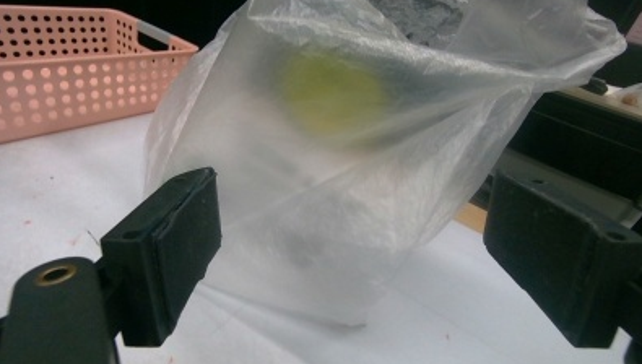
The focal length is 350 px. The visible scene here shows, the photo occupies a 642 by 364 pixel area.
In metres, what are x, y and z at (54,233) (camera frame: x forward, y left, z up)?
(0.279, 0.210, -0.040)

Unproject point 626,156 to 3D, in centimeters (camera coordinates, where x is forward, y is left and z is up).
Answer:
(131.4, -115.8, 9.6)

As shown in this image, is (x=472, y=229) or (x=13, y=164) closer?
(x=13, y=164)

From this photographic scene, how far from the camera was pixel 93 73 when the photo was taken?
15.30 inches

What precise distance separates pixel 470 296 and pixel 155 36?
0.538 m

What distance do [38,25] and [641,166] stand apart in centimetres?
179.3

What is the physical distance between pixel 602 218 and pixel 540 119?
1.618 m

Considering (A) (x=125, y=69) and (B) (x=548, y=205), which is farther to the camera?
(A) (x=125, y=69)

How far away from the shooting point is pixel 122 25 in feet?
1.823

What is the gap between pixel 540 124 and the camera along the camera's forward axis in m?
1.433

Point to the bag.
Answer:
(355, 145)

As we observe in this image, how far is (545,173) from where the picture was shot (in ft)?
4.840

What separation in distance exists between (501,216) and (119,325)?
0.301 ft

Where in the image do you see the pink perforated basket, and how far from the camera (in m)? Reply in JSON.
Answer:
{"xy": [54, 72], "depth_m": 0.357}

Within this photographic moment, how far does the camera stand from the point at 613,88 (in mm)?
1190

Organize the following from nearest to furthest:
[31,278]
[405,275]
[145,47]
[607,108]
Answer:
[31,278] → [405,275] → [145,47] → [607,108]

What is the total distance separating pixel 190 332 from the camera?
0.773 ft

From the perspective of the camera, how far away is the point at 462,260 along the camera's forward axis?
356 millimetres

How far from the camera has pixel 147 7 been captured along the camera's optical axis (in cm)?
126.8
